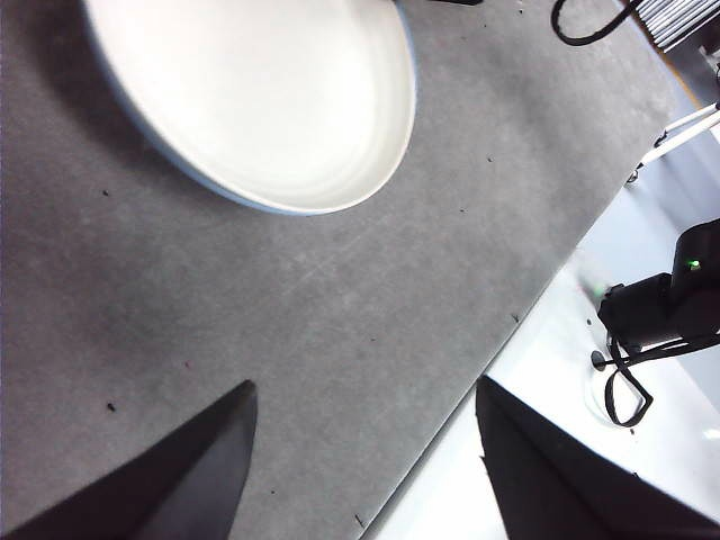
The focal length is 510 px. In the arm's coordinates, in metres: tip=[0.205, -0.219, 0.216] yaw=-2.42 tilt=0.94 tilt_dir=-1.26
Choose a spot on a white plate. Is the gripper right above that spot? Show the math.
White plate: at (278, 101)
Going straight down, the gripper lands at: (200, 474)
Error right in the image ≈ 0.009 m
Error up in the image ≈ 0.233 m
Image right, in the arm's axes = (cos(yaw), sin(yaw)) = (cos(-2.42), sin(-2.42)) = (-0.751, -0.661)
Image up, in the arm's axes = (-sin(yaw), cos(yaw)) = (0.661, -0.751)
Move = error right × image right + error up × image up = 0.009 × (-0.751, -0.661) + 0.233 × (0.661, -0.751) = (0.147, -0.181) m
Goal = tip + move = (0.205, -0.219) + (0.147, -0.181) = (0.352, -0.400) m
Length of the move = √(0.147² + (-0.181)²) = 0.233 m
Lined up (within 0.02 m)? 0.233 ≥ 0.02, so no
